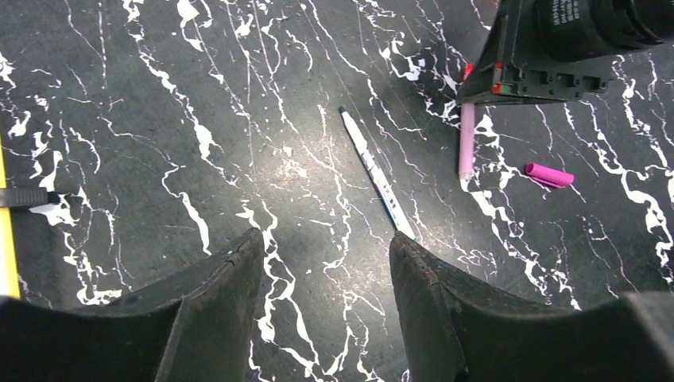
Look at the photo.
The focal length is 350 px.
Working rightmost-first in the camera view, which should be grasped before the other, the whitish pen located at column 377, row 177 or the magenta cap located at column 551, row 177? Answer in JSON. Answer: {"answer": "the magenta cap"}
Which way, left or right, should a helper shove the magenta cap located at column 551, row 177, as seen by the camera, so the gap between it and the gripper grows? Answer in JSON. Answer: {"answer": "right"}
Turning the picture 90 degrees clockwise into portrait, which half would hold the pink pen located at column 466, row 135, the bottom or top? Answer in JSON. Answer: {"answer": "bottom"}
